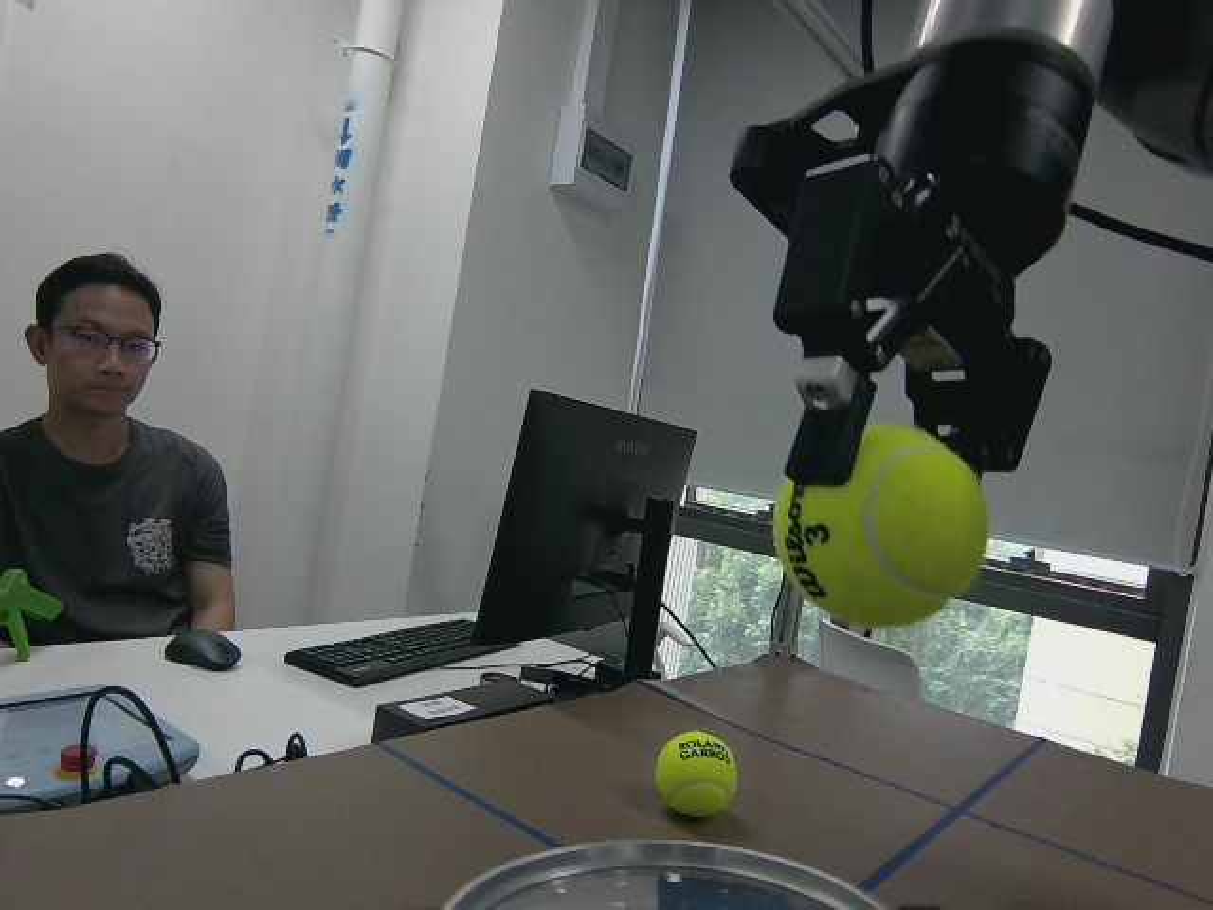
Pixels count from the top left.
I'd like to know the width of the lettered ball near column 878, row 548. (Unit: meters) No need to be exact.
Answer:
0.06
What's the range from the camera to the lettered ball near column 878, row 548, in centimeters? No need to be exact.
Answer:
27
